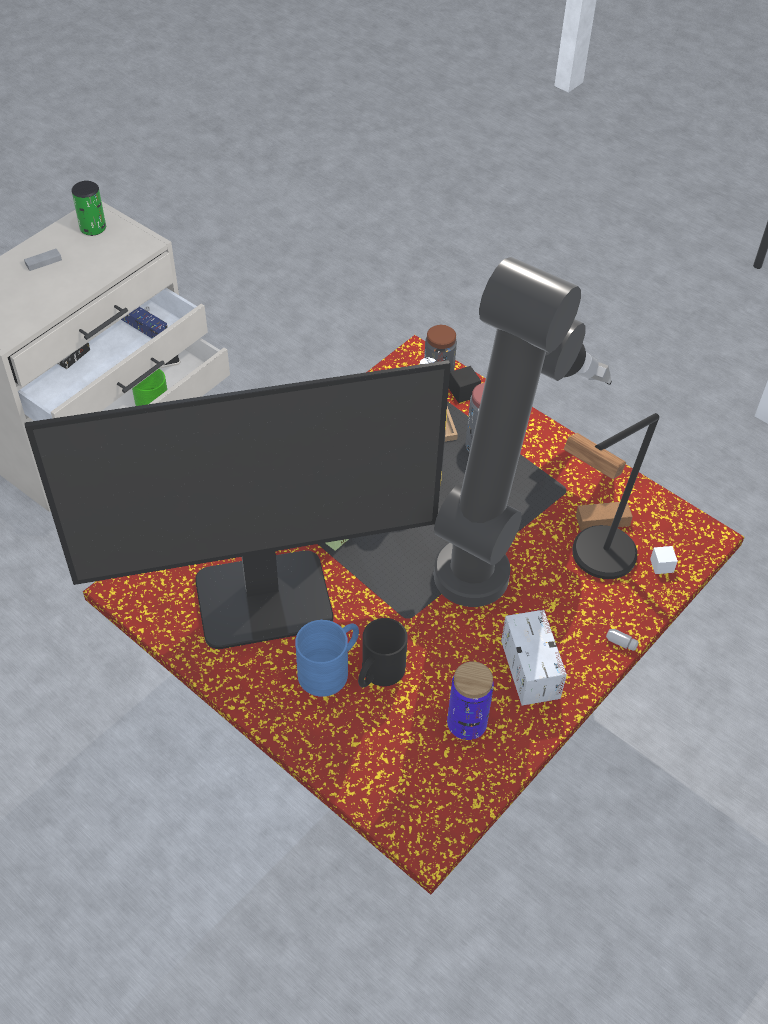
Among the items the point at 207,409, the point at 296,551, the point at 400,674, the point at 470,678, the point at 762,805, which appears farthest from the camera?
the point at 762,805

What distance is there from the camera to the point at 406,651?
6.427 feet

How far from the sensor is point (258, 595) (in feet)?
6.838

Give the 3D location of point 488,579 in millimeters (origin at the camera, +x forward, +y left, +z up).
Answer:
(2083, -179, -116)

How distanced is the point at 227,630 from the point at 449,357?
28.03 inches

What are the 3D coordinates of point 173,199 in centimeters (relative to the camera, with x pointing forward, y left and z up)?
(403.4, 70.0, 103.9)

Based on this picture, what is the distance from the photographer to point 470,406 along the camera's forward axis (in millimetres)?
2227

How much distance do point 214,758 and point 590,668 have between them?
107.3 centimetres

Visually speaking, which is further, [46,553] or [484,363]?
[484,363]

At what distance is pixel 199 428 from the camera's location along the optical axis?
1726 mm

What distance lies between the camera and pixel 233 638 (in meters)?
2.028

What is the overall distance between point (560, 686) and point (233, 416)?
685 millimetres

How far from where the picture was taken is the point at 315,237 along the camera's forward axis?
3923mm

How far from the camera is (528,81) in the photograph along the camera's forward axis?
14.842 feet

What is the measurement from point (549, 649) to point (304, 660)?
393 mm

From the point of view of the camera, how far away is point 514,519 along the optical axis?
78.02 inches

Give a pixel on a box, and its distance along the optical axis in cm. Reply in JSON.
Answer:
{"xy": [601, 515], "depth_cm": 218.6}

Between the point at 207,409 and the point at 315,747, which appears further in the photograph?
the point at 315,747
